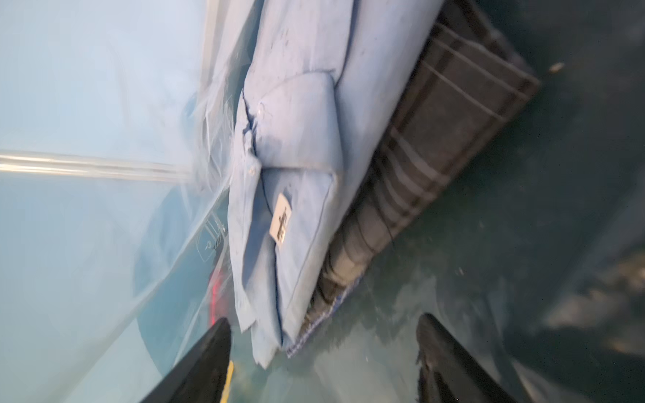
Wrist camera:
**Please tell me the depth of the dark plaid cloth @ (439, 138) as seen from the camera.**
8.8 cm

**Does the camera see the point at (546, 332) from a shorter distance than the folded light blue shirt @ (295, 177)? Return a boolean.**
True

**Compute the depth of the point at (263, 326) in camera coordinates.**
15.8 cm

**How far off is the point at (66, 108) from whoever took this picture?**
44.6 cm

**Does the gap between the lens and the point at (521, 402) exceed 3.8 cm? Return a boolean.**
True

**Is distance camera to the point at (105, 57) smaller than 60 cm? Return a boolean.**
True

